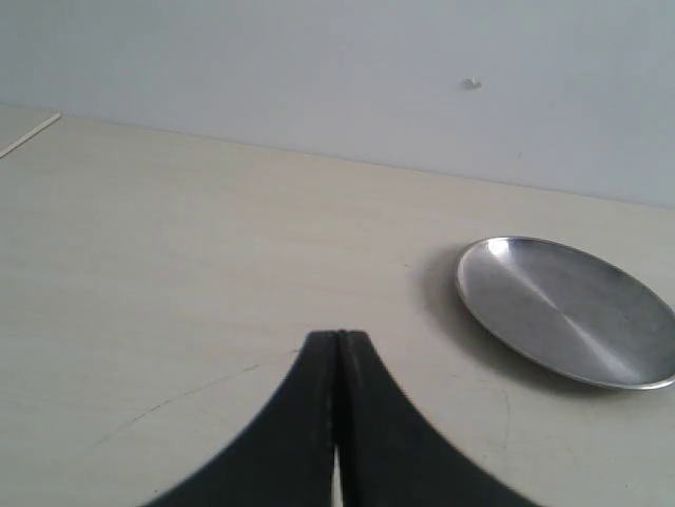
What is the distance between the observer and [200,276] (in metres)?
0.449

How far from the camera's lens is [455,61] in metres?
0.622

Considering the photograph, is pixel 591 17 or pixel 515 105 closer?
pixel 591 17

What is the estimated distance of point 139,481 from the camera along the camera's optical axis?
0.291m

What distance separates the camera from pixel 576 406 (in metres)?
0.385

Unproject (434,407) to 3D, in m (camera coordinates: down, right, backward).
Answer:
(0.123, 0.069, -0.364)

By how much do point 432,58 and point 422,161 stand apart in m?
0.135

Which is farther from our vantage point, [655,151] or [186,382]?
[655,151]

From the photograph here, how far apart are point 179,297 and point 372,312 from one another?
0.160 meters

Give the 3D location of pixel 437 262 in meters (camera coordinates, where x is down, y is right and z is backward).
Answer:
(0.033, 0.102, -0.520)

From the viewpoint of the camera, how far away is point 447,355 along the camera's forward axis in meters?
0.409

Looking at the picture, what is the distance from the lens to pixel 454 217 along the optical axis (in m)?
0.607

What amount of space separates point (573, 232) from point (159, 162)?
496mm

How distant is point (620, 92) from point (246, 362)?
21.63 inches

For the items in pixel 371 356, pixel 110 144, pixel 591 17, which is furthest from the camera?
pixel 110 144

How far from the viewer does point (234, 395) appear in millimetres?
348

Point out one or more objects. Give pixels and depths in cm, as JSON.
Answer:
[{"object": "plate", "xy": [564, 310], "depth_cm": 47.9}]

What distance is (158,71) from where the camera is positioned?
647mm
